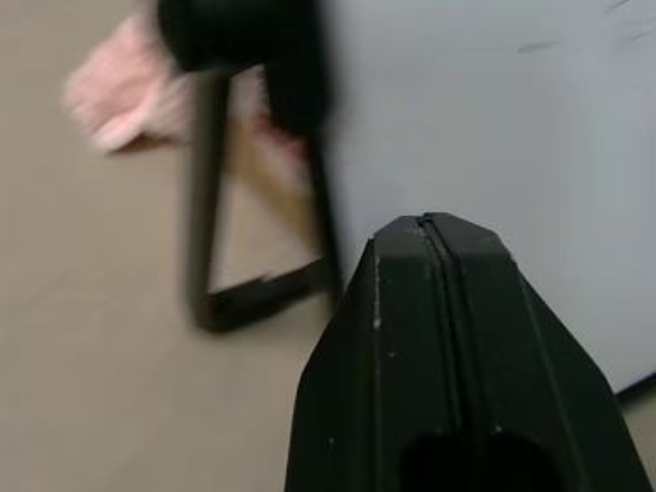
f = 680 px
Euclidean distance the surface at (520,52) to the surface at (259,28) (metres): 0.047
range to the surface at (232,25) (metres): 0.091
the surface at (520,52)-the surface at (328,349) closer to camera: surface at (328,349)
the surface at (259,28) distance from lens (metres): 0.092
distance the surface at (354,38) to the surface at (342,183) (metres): 0.023
